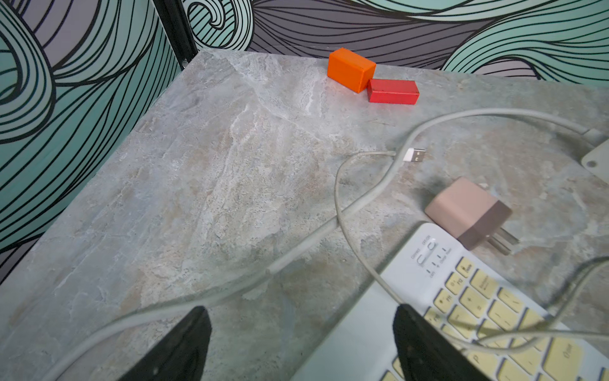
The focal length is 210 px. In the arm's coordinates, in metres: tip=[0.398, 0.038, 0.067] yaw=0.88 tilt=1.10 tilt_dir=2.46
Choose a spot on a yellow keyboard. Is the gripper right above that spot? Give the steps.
Yellow keyboard: at (477, 313)
Where the gripper would land: (302, 331)
Error right in the image ≈ 0.123 m
Error up in the image ≈ 0.010 m
Image right, in the arm's axes = (cos(yaw), sin(yaw)) = (cos(0.88), sin(0.88)) = (0.637, 0.771)
Image up, in the arm's axes = (-sin(yaw), cos(yaw)) = (-0.771, 0.637)
Move = error right * image right + error up * image up = 0.123 * (0.637, 0.771) + 0.010 * (-0.771, 0.637) = (0.071, 0.101) m
Target = tip + move = (0.398, 0.038) + (0.071, 0.101) = (0.469, 0.139) m
Distance to move = sqrt(0.071^2 + 0.101^2) = 0.123 m
Lined up (within 0.02 m)? 0.123 >= 0.02, so no
